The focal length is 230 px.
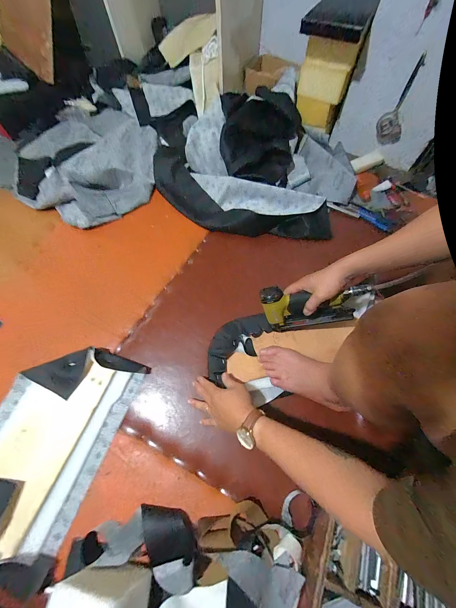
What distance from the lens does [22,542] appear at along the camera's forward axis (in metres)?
0.451

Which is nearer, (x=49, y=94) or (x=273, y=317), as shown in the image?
(x=273, y=317)

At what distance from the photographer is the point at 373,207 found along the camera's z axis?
0.817 metres

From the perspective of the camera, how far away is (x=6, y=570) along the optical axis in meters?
0.451

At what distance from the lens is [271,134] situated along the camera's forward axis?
0.853 metres

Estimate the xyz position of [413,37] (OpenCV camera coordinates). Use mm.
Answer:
(564, -808, 708)

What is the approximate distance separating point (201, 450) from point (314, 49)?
1.220 m

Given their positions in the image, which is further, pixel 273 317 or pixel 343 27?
pixel 343 27

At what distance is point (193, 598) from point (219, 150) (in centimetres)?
115.1

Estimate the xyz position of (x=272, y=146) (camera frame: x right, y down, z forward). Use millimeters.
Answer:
(164, -578, 855)

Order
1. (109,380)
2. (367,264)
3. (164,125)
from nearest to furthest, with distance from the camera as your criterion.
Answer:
(367,264)
(109,380)
(164,125)

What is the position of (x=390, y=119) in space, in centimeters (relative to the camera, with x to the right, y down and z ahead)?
(56.3, -63.7, 80.6)

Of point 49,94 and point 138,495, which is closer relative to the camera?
point 138,495

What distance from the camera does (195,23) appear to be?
1.014 meters

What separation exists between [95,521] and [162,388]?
270 millimetres

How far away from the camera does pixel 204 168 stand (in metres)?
0.846

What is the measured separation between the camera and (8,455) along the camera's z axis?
50.9 cm

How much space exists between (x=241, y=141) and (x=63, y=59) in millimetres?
1006

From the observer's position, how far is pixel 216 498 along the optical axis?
0.490 metres

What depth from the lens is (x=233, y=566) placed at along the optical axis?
0.402 m

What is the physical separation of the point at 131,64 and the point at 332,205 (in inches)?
44.25

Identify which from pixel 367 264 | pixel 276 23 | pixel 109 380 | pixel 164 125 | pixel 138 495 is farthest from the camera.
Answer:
pixel 276 23

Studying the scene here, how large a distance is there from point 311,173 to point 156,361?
81.0 cm
